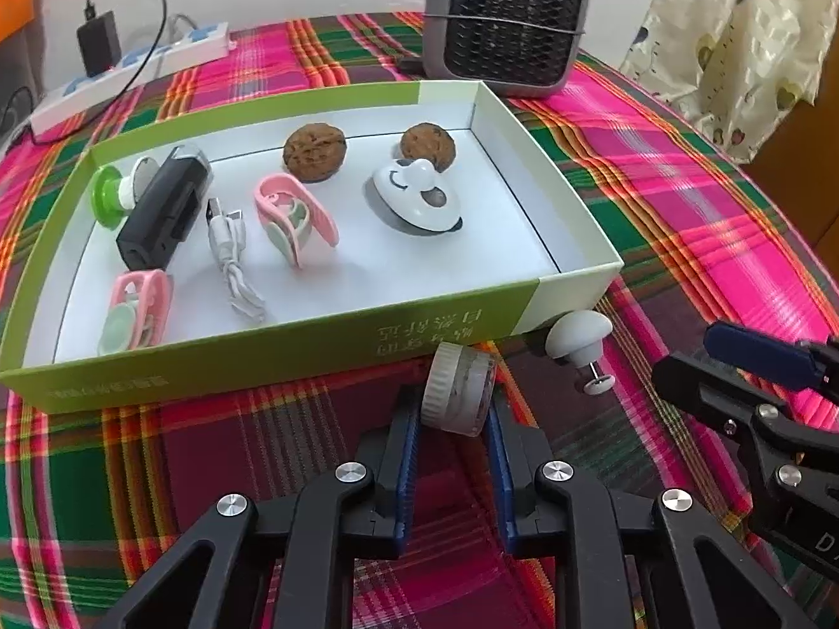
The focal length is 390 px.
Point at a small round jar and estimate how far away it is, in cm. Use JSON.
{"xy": [458, 394], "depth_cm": 10.7}
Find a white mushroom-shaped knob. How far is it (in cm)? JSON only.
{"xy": [581, 337], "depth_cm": 12.9}
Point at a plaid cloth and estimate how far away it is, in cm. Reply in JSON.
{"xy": [675, 219], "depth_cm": 21.6}
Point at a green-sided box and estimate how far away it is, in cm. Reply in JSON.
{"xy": [298, 337], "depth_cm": 10.4}
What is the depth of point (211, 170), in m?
0.17
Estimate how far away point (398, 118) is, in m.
0.21
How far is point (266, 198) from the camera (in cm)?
15.2
